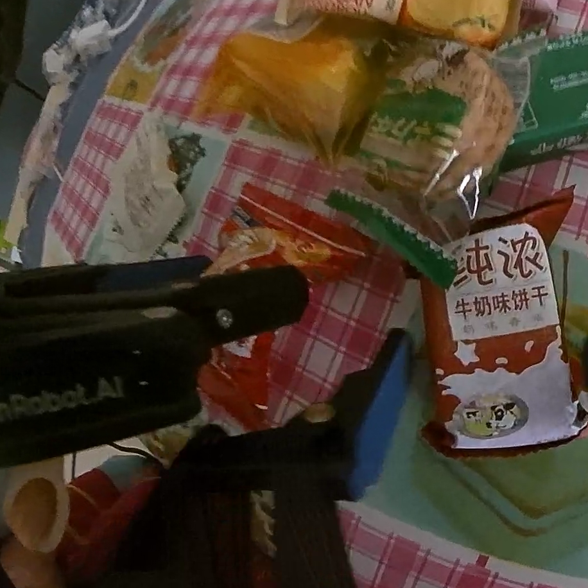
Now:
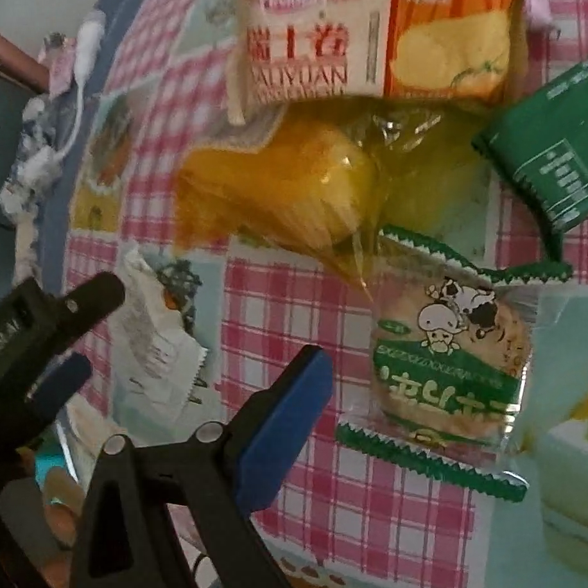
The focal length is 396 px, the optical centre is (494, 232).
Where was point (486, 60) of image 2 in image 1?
[482, 15]
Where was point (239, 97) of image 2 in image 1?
[287, 4]
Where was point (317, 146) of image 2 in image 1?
[334, 46]
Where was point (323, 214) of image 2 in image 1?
[320, 98]
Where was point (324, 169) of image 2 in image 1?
[334, 62]
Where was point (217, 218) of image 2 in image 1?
[237, 96]
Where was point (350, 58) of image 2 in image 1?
out of view
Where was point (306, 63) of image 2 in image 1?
out of view
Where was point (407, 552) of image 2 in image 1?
hidden
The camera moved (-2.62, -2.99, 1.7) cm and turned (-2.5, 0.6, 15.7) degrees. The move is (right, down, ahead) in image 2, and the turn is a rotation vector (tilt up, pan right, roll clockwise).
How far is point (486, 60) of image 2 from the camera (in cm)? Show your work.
Same point in image 1: (482, 15)
Lens distortion: too large to triangulate
Depth ~ 11.2 cm
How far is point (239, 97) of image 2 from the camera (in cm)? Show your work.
Same point in image 1: (287, 4)
Lens distortion: too large to triangulate
Depth ~ 10.8 cm
